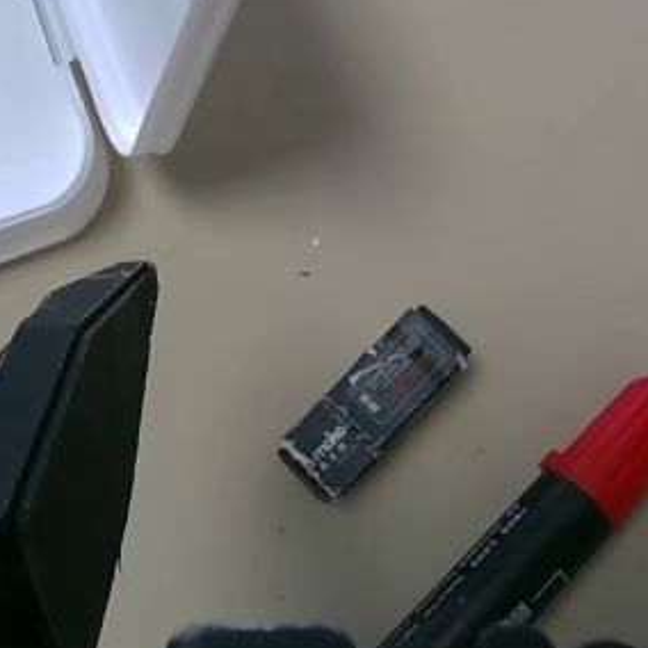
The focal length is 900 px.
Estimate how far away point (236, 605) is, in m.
0.182
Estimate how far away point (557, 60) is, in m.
0.221
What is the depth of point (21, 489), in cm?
8.2
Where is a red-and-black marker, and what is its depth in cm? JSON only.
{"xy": [589, 484], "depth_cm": 18.2}
